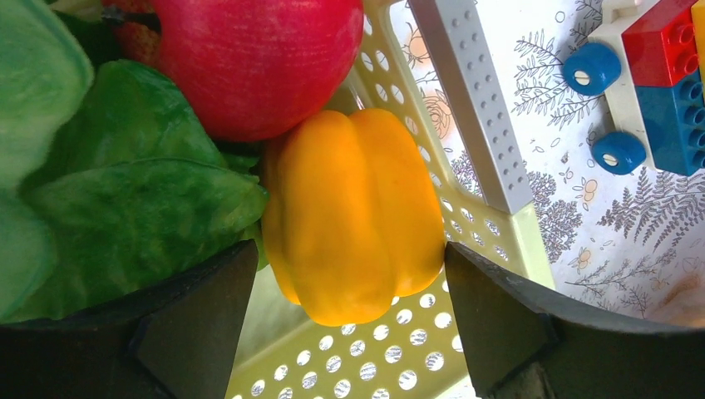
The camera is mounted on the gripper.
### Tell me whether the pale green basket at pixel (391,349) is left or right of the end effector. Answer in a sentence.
Compared with the jaws, the pale green basket at pixel (391,349) is off to the right.

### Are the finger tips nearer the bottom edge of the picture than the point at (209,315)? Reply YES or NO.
NO.

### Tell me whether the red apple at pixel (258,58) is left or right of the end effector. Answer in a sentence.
Compared with the jaws, the red apple at pixel (258,58) is off to the left.

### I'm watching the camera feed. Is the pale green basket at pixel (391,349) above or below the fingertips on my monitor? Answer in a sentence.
In the photo, the pale green basket at pixel (391,349) is below the fingertips.

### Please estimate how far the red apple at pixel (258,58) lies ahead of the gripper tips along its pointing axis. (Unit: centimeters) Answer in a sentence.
The fingertips would come level with the red apple at pixel (258,58) after a forward move of 0.6 cm.

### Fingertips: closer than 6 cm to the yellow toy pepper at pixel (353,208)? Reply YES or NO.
YES

